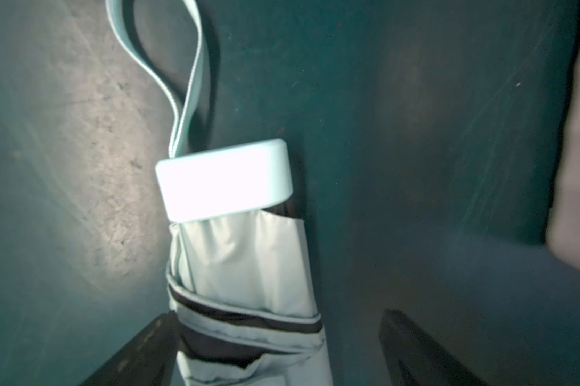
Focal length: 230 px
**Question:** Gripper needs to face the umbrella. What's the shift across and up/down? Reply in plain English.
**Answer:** It needs 1.1 centimeters to the left and 1.6 centimeters down.

